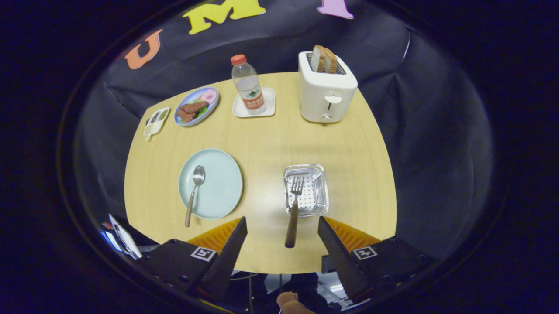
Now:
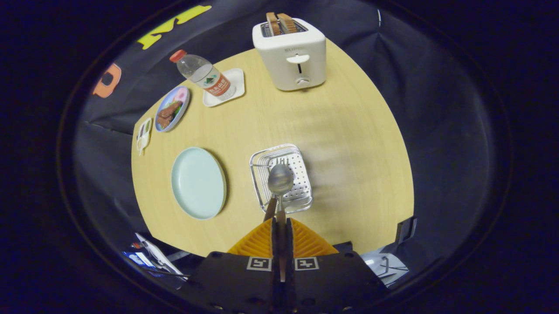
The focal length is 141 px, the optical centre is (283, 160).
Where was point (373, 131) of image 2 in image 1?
[371, 165]
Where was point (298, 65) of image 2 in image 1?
[329, 103]
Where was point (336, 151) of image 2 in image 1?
[340, 178]
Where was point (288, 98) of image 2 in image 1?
[310, 128]
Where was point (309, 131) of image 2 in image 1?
[323, 159]
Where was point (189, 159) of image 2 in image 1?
[207, 159]
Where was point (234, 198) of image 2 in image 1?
[244, 205]
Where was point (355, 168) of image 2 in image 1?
[353, 193]
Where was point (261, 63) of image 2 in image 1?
[292, 89]
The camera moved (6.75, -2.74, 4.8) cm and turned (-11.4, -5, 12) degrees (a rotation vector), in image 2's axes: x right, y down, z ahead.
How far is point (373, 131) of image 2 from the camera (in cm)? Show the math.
Same point in image 1: (371, 165)
Lens distortion: too large to triangulate
Depth by eye ≈ 25.7 cm
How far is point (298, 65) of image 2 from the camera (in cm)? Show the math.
Same point in image 1: (329, 103)
Lens distortion: too large to triangulate
Depth by eye ≈ 19.1 cm
